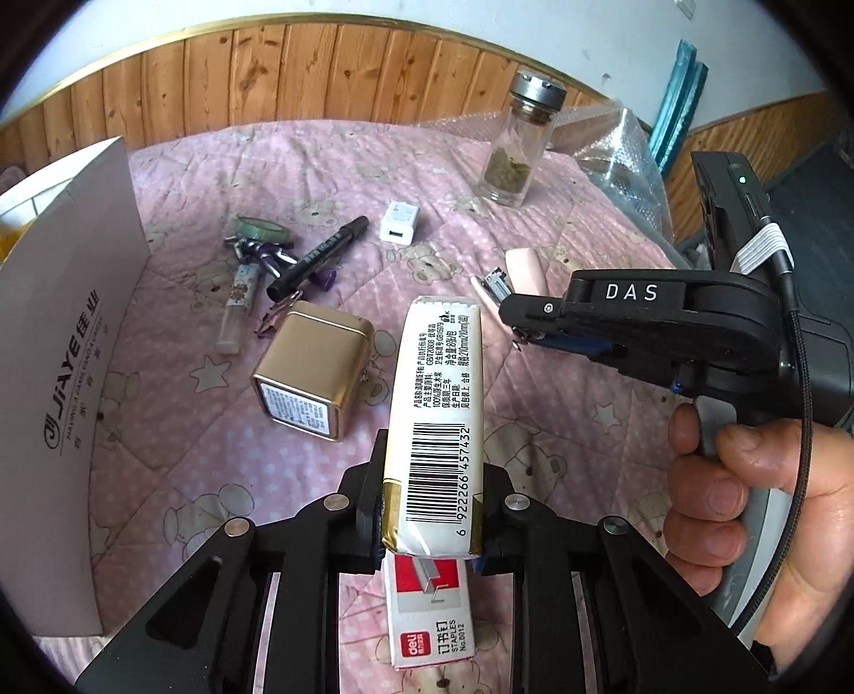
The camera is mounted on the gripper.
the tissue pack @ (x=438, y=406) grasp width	2.3 centimetres
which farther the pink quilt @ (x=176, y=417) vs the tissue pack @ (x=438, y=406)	The pink quilt
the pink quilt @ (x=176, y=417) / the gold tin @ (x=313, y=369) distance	9.7 centimetres
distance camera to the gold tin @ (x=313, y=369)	14.2 centimetres
